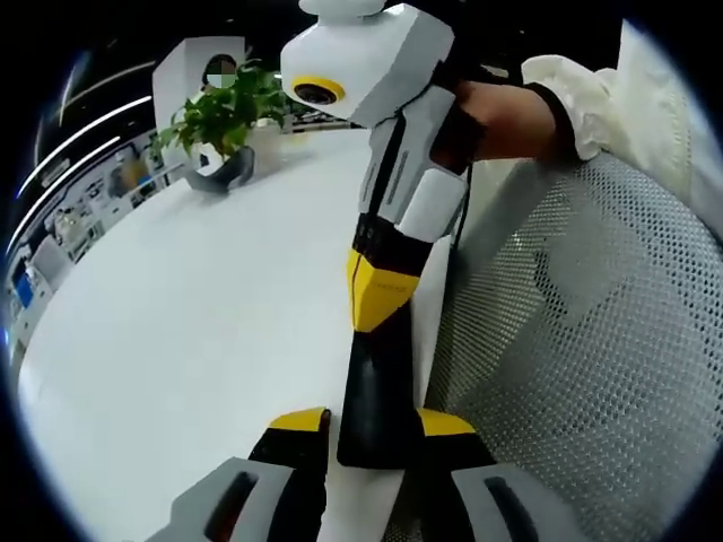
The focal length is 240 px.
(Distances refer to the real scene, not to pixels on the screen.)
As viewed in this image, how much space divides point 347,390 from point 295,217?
255mm

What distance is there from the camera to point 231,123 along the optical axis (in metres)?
0.375

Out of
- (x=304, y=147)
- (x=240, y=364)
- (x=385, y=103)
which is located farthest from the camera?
(x=304, y=147)

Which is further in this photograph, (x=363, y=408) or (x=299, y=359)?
(x=299, y=359)

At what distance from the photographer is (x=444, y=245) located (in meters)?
0.244

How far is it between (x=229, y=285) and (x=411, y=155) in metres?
0.211

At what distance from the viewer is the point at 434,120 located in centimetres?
7.3

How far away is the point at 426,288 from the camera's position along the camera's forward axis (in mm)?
200

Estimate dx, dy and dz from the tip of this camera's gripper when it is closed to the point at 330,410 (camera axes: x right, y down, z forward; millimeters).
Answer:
(-23, 21, 3)

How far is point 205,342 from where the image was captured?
16.1 cm

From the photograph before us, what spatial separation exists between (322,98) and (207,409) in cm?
20.5

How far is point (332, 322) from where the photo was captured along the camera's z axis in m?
0.180

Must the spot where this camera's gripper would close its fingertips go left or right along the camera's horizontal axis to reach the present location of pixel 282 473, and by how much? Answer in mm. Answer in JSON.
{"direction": "left", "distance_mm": 24}

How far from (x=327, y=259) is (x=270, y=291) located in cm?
6.6

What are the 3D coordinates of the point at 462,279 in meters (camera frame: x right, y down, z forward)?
(0.077, -0.009, 0.197)

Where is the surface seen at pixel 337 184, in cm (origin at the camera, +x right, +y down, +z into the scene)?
(-6.6, -18.9, 39.8)

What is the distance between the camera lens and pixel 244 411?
0.125 metres

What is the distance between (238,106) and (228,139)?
86mm

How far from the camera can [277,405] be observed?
13.0cm

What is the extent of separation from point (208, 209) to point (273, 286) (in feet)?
1.054

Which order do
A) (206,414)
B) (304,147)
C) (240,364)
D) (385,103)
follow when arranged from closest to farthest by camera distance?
1. (385,103)
2. (206,414)
3. (240,364)
4. (304,147)

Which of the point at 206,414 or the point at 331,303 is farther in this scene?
the point at 331,303

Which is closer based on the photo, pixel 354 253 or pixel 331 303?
pixel 354 253

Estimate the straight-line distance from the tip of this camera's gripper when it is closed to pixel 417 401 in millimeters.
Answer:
34

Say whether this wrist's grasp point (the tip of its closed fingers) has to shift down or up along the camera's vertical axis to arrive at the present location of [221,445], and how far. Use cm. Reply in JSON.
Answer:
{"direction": "down", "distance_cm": 4.9}

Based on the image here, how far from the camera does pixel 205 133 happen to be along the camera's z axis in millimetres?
365

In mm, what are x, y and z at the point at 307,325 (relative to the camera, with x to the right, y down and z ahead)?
(-50, 28, 178)
